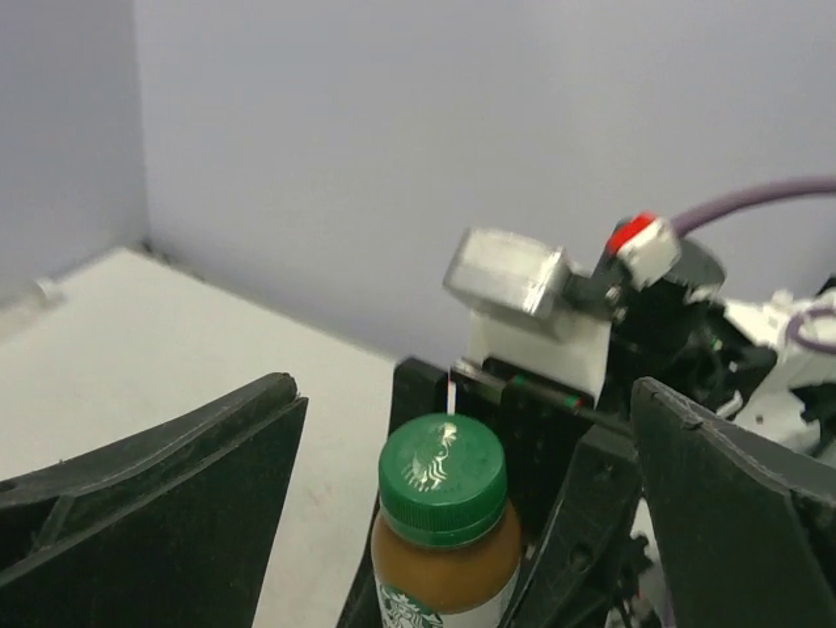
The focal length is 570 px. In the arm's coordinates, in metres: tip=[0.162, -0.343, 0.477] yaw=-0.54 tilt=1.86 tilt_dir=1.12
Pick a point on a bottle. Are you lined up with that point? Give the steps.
Bottle: pixel (448, 549)
Going straight down, the gripper lands at: (434, 466)
Error right in the picture ~ 0.010 m
Error up in the picture ~ -0.014 m
Picture right, in the arm's axes = (cos(yaw), sin(yaw)) = (cos(-0.54), sin(-0.54)) = (0.858, -0.514)
Picture up, in the arm's axes = (-sin(yaw), cos(yaw)) = (0.514, 0.858)
Move = error right * picture right + error up * picture up = 0.010 * (0.858, -0.514) + (-0.014) * (0.514, 0.858) = (0.001, -0.017) m
Goal = tip + move = (0.162, -0.343) + (0.001, -0.017) = (0.163, -0.360) m
Length of the move = sqrt(0.001**2 + (-0.017)**2) = 0.017 m
Lined up (within 0.02 m)? 0.017 < 0.02, so yes
